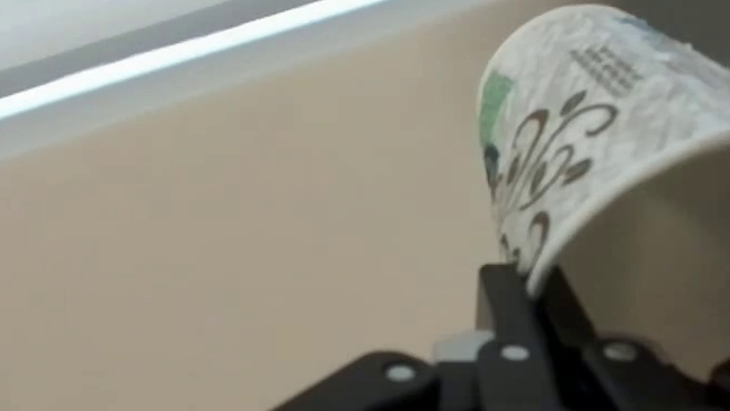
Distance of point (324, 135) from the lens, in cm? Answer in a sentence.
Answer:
The estimated depth of point (324, 135) from the camera is 38.7 centimetres.
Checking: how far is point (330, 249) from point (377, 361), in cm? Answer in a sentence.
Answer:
The 3D distance between point (330, 249) and point (377, 361) comes to 29.1 centimetres.
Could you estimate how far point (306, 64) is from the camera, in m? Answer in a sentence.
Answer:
Seen from the camera, point (306, 64) lies at a depth of 0.372 metres.
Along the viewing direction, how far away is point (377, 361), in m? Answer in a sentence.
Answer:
Point (377, 361) sits 0.119 metres from the camera.
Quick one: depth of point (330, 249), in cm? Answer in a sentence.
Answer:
In camera coordinates, point (330, 249) has a depth of 40.9 centimetres.
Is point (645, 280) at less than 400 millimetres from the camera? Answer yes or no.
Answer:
yes
